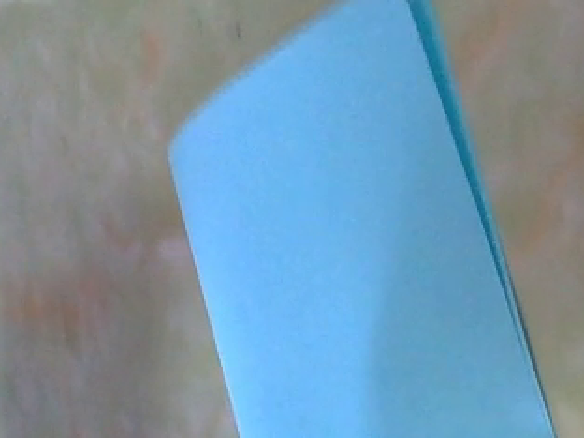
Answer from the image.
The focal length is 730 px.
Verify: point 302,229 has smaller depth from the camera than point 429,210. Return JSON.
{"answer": false}
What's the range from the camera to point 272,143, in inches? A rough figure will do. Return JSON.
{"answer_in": 7}
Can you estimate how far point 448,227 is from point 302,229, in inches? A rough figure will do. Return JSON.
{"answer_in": 2}
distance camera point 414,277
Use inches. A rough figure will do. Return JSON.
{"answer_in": 6}
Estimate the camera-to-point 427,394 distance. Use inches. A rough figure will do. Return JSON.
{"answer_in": 6}
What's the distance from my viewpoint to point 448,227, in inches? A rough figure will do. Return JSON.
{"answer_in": 6}
